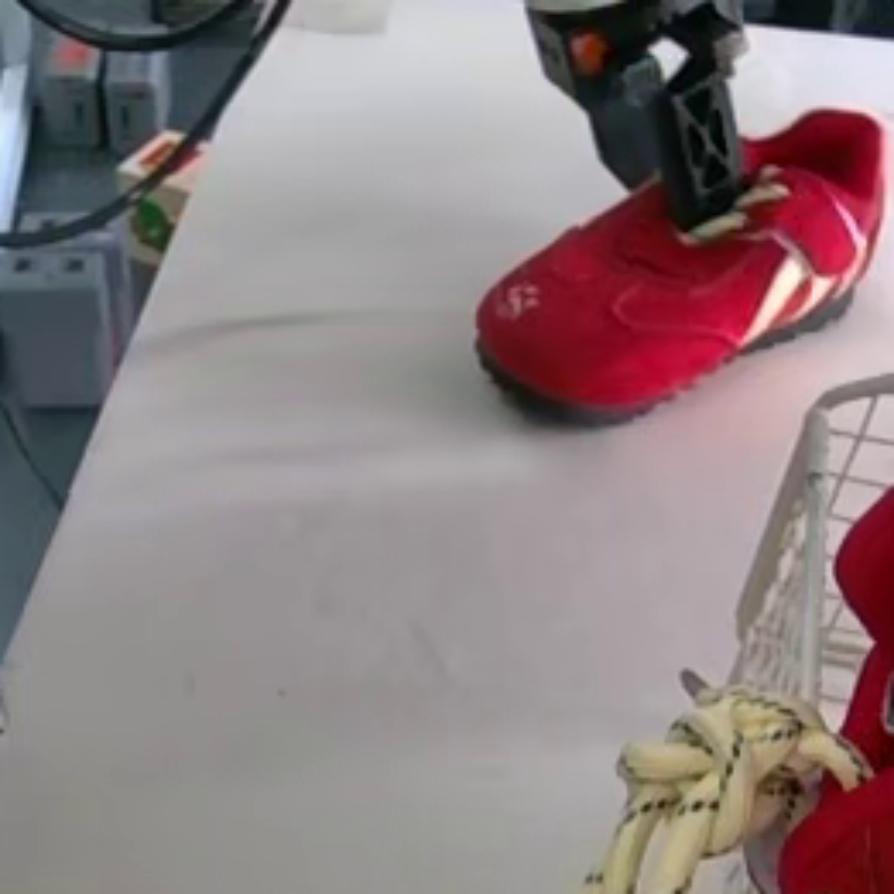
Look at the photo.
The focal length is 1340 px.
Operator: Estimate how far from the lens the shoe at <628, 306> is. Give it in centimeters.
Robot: 42.5 cm.
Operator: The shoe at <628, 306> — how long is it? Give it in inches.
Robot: 5.9 in.
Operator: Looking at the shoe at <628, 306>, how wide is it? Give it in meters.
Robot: 0.065 m.
